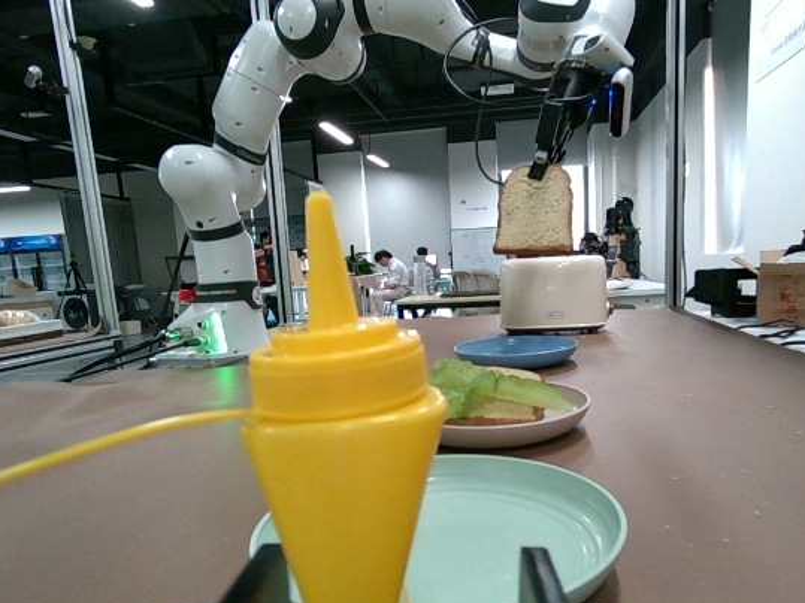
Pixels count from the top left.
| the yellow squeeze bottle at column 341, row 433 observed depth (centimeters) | 10.8 |
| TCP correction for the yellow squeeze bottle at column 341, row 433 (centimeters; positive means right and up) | (-0.9, 5.2) |
